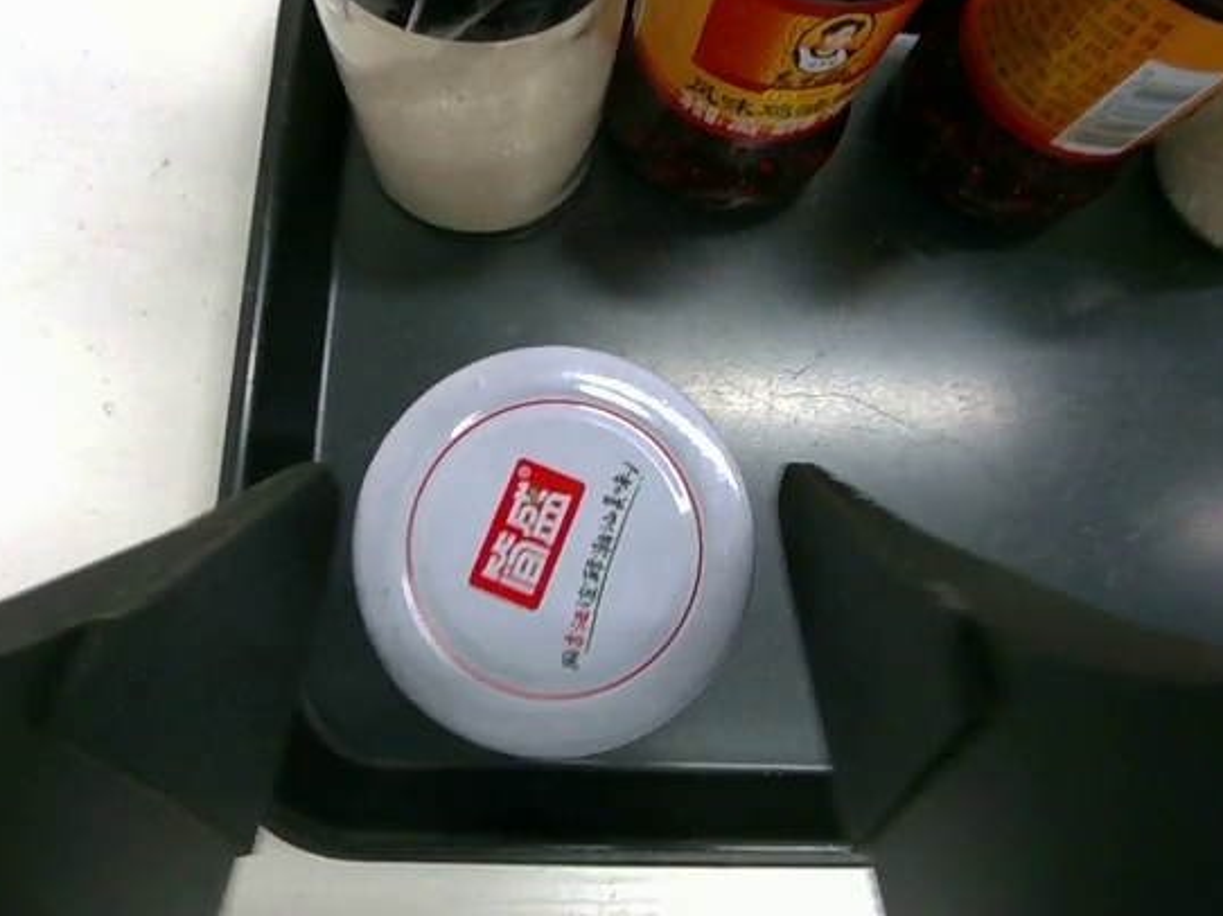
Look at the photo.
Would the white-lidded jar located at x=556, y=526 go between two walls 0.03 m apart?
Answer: no
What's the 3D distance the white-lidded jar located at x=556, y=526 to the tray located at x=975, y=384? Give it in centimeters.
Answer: 16.4 cm
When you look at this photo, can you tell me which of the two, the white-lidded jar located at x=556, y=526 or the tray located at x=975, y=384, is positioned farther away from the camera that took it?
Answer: the tray
